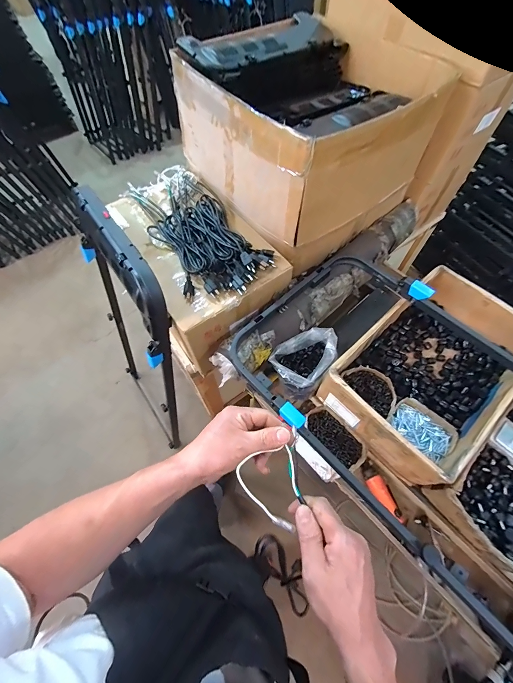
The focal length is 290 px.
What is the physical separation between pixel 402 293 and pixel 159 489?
28.98 inches

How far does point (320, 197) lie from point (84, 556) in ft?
2.548

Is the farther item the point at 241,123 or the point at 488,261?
the point at 488,261

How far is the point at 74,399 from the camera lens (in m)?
1.665

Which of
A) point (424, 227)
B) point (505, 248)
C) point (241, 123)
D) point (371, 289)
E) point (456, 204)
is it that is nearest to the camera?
point (241, 123)

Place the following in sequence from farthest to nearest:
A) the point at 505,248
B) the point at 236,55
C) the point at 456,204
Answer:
the point at 456,204
the point at 505,248
the point at 236,55

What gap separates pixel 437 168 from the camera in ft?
3.072

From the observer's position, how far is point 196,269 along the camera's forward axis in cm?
76.7

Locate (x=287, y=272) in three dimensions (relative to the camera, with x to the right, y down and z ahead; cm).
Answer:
(8.2, -18.5, 78.9)

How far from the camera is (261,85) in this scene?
791 mm

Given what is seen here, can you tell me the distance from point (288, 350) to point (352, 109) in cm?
67.4

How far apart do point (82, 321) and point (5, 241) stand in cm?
93.6

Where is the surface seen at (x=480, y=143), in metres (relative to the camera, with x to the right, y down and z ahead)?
(0.743, -0.660, 0.979)

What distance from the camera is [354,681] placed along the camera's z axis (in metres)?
0.278

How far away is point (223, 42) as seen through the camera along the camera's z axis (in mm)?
766

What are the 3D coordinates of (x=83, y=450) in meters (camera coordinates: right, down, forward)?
(-0.916, 0.580, 1.562)

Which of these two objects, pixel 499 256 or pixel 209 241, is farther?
pixel 499 256

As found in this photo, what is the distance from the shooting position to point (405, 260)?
147.6cm

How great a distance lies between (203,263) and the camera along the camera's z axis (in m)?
0.779

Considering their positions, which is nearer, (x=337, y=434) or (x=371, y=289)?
(x=337, y=434)

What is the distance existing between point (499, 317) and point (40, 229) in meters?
2.704

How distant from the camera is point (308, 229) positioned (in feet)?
2.529

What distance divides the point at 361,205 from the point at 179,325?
26.42 inches
